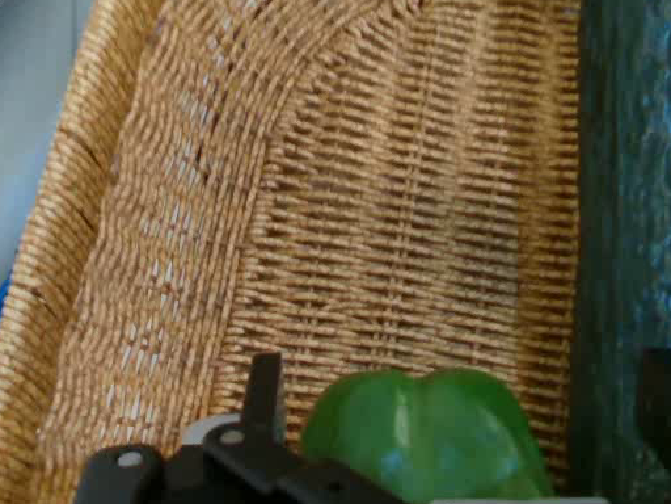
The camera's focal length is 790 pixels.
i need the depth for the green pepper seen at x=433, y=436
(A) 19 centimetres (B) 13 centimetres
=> (A)
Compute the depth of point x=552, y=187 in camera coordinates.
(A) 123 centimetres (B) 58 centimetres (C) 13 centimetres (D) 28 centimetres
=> (D)
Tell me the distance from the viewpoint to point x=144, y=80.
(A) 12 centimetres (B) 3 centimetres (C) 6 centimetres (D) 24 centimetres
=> (D)
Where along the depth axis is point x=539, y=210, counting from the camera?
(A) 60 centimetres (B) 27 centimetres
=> (B)
